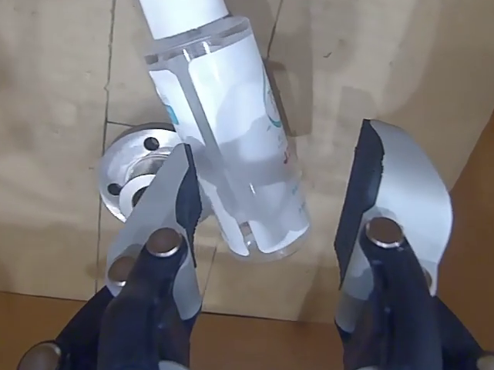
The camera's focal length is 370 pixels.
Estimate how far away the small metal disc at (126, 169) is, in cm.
17.1
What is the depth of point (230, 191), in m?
0.134
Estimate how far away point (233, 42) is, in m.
0.120
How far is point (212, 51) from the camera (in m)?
0.118
